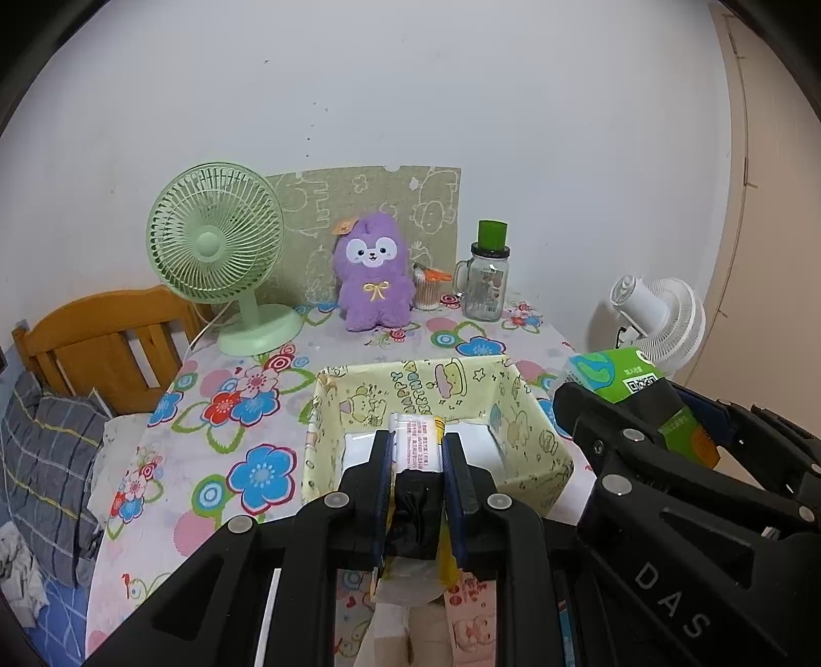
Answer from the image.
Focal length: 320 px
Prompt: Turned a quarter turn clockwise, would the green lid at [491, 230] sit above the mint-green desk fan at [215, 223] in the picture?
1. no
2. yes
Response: 1. no

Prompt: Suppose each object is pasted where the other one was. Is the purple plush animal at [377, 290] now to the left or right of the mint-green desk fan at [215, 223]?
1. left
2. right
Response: 1. left

